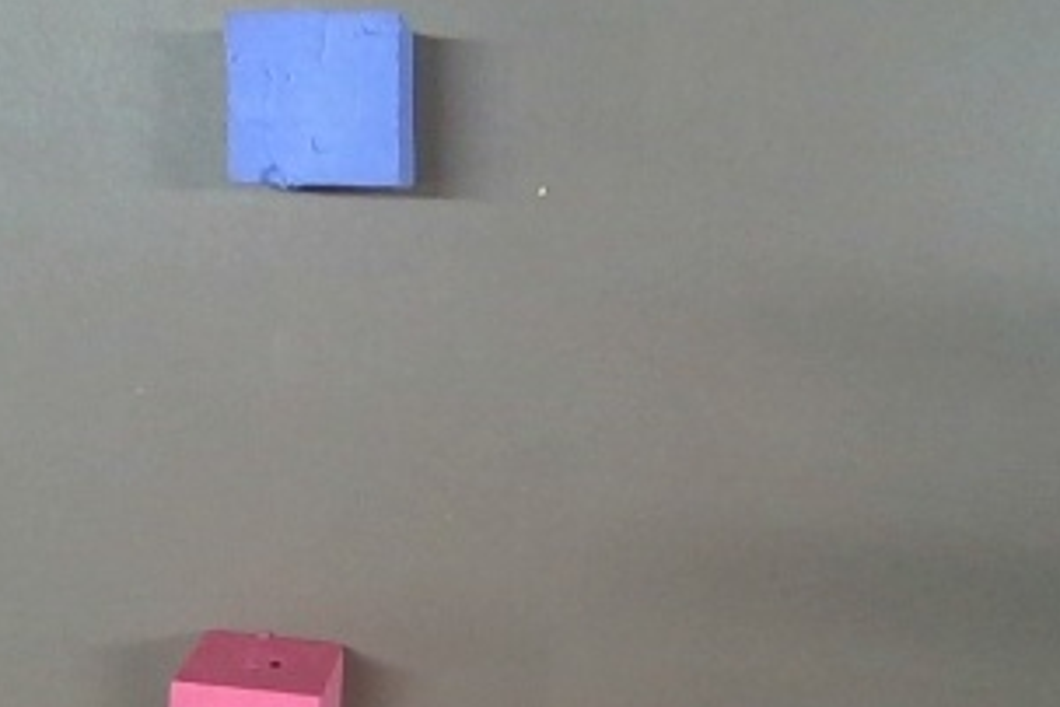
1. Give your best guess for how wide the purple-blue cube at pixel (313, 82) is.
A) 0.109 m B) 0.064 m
B
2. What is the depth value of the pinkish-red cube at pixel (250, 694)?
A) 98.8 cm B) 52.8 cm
B
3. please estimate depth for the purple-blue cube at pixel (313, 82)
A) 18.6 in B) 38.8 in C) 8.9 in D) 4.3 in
A
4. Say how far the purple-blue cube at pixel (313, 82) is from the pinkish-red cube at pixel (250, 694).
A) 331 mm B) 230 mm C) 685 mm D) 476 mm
B
